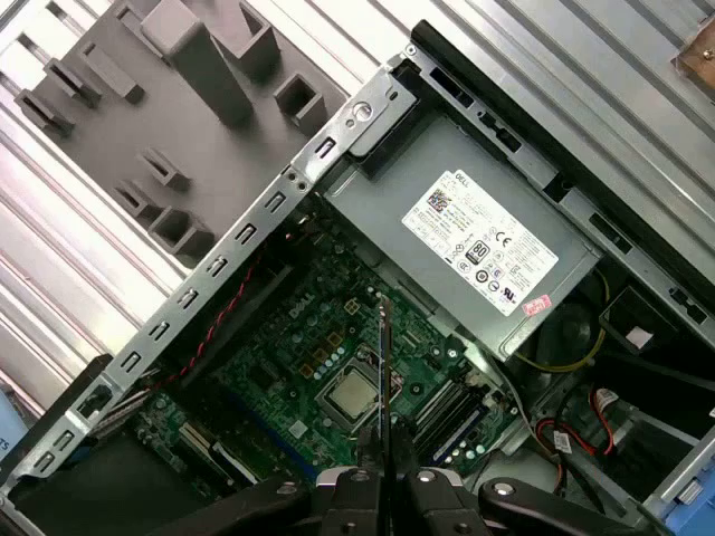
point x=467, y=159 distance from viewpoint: 23.8 centimetres
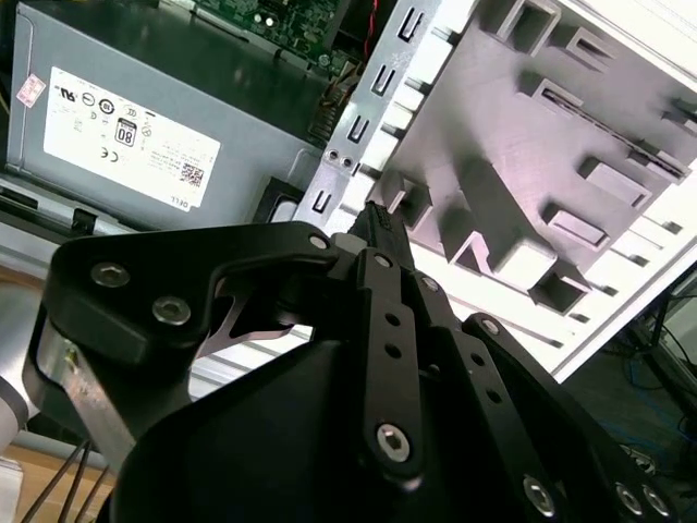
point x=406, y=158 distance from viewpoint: 35.7 centimetres
